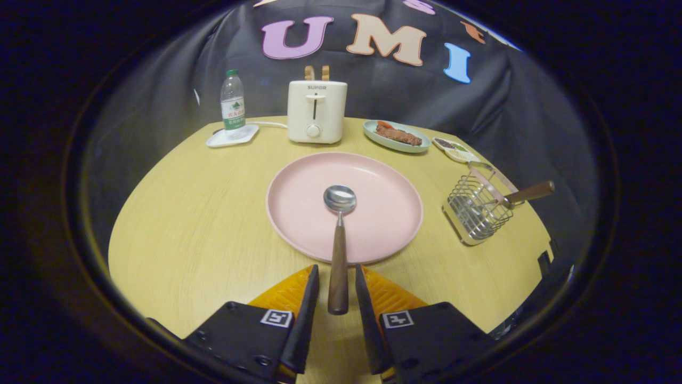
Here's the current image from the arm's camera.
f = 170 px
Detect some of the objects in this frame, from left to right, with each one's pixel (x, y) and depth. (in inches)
- white coaster: [223, 137], 14.3 in
- green plastic bottle: [233, 109], 11.8 in
- white toaster: [316, 109], 11.8 in
- utensil with wooden handle: [341, 199], 9.0 in
- light green plate: [370, 126], 19.2 in
- cooked steak: [384, 129], 18.4 in
- pink plate: [388, 213], 9.2 in

